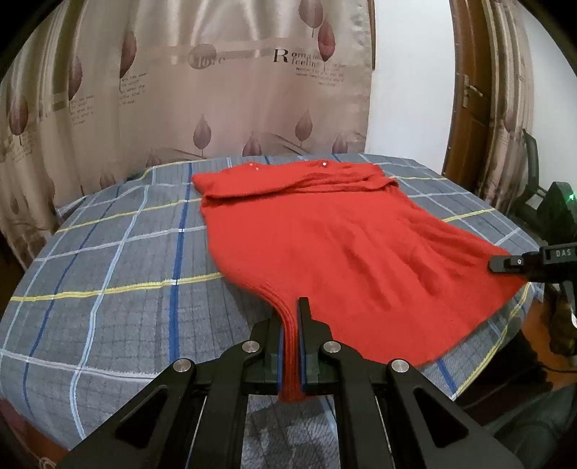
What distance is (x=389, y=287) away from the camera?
203mm

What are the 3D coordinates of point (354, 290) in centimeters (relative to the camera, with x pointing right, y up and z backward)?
(6.2, -4.5, -20.3)

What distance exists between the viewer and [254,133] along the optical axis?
55.6 cm

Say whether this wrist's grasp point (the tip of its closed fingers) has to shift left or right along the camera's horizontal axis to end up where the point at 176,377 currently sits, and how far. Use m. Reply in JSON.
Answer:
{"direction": "left", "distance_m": 0.038}

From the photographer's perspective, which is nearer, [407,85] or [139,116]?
[139,116]

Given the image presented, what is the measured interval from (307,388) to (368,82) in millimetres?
763

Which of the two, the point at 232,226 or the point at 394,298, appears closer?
the point at 394,298

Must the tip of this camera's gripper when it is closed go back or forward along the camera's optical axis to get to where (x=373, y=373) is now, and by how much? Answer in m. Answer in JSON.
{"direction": "back", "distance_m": 0.064}

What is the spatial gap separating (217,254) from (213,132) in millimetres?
440

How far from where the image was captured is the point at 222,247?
0.836ft

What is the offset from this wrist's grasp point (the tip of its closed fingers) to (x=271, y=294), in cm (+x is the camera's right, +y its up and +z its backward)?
(-1.0, 0.7, 1.1)

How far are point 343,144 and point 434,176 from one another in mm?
333

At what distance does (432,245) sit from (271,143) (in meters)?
0.498

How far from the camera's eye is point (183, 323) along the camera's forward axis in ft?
0.570

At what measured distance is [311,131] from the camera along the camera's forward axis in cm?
58.4

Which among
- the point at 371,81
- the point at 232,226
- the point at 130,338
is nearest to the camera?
the point at 130,338

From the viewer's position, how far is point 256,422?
0.112 meters

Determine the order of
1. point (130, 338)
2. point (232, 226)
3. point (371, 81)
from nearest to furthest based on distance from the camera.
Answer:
point (130, 338) < point (232, 226) < point (371, 81)

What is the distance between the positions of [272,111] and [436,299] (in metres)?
0.567

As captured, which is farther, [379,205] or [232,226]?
[379,205]

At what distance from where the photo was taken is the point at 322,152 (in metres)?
0.645

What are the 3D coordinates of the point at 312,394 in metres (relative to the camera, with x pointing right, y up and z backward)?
(0.008, -0.054, -0.066)

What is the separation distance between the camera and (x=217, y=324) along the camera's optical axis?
178 millimetres

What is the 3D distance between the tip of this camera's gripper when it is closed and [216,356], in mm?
81

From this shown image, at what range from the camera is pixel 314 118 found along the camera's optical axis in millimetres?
561

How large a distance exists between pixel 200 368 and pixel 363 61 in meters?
0.776

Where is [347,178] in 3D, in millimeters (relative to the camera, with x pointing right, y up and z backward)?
(121, 135, -438)
